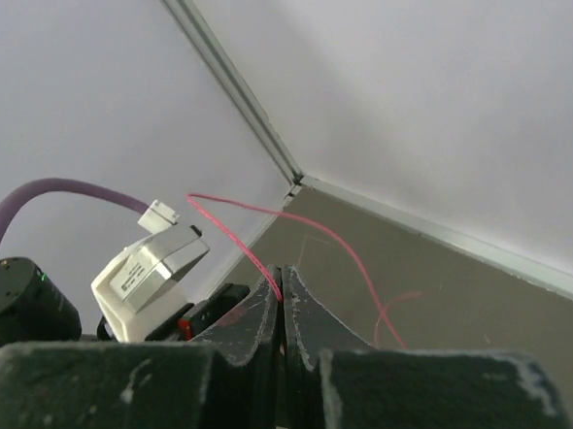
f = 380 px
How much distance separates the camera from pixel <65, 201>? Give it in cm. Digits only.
57.4
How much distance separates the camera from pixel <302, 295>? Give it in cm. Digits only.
10.7
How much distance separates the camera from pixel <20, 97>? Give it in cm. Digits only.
49.8
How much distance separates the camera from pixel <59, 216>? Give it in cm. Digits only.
57.7
